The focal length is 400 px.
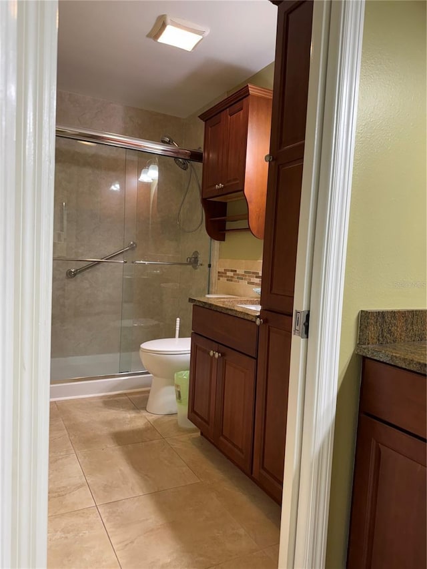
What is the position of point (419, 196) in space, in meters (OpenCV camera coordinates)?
(0.66, -0.28, 1.29)

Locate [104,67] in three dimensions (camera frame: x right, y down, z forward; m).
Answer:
(-0.77, -1.53, 2.83)

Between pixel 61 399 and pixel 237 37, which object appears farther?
pixel 61 399

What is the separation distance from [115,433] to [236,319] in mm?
1131

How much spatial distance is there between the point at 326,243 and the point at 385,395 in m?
0.46

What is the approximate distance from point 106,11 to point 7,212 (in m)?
1.94

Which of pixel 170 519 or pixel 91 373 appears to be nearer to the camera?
pixel 170 519

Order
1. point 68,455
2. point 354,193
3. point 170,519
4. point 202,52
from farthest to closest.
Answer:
point 202,52 → point 68,455 → point 170,519 → point 354,193

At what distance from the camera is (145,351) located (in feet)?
8.77

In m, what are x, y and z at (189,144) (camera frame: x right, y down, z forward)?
(-0.22, -1.29, 3.70)

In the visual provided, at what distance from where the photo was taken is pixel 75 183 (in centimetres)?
348

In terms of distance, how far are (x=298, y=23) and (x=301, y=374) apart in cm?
135

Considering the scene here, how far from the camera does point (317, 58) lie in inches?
44.4

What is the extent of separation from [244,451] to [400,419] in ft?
3.11

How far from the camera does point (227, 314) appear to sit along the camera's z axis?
201cm

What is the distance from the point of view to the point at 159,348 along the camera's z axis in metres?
2.67

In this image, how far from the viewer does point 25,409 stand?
2.54 feet

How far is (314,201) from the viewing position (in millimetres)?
1141

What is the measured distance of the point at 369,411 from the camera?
1.20 metres

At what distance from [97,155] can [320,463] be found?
3163 mm

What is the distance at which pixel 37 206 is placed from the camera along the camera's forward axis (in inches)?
29.4

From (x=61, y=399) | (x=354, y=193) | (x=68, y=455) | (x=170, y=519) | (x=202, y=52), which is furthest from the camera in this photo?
(x=61, y=399)

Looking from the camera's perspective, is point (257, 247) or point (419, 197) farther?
point (257, 247)
